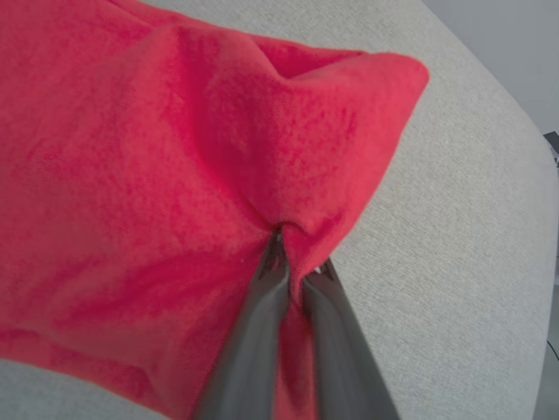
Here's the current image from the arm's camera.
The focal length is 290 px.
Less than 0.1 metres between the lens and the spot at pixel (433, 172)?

No

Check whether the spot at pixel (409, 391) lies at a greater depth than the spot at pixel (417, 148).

No

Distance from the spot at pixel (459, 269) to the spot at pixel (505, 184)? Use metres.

0.115 metres

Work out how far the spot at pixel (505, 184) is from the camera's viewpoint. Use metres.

0.270 metres

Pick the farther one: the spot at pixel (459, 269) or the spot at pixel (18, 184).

The spot at pixel (459, 269)

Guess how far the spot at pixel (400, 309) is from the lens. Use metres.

0.195 metres

